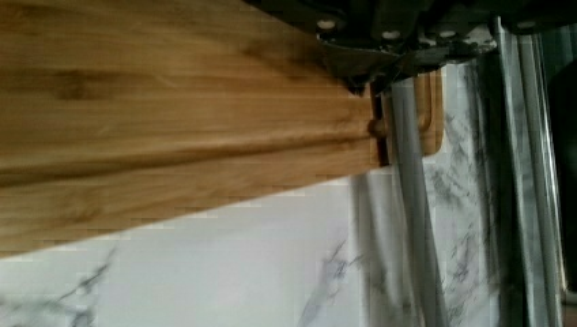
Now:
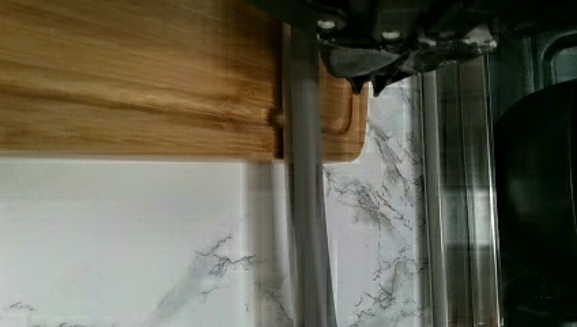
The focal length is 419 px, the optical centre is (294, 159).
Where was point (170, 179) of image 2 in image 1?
[299, 199]
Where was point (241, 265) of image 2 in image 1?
[355, 265]
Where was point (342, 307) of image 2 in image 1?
hidden
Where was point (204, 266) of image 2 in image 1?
[330, 271]
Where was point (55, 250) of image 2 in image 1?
[230, 280]
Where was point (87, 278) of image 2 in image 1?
[254, 299]
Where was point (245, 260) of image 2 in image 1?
[357, 261]
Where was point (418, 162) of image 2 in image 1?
[476, 137]
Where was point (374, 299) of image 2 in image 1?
[454, 274]
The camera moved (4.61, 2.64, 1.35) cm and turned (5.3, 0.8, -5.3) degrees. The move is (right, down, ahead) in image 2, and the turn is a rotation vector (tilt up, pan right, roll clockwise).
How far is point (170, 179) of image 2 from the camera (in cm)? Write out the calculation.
In image 1: (299, 199)
Lens distortion: small
With the camera's turn undone = (299, 199) rotated by (-5.3, -0.8, 5.3) degrees = (288, 239)
Disparity in x = 288 - 170 = 118 px
Pixels from centre = 288 - 294 = -6 px
Depth = (focal length * move right - pixels from centre * move ahead) / disparity = (419 * 4.61 - (-6) * 1.35) / 118 = (1931.59 - (-8.1)) / 118 = 1939.69 / 118 = 16.4 cm
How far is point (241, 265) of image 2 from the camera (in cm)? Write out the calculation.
In image 1: (355, 265)
Lens distortion: small
With the camera's turn undone = (355, 265) rotated by (-5.3, -0.8, 5.3) degrees = (339, 312)
Disparity in x = 339 - 241 = 98 px
Pixels from centre = 339 - 294 = 45 px
Depth = (focal length * move right - pixels from centre * move ahead) / disparity = (419 * 4.61 - 45 * 1.35) / 98 = (1931.59 - 60.75) / 98 = 1870.84 / 98 = 19.1 cm
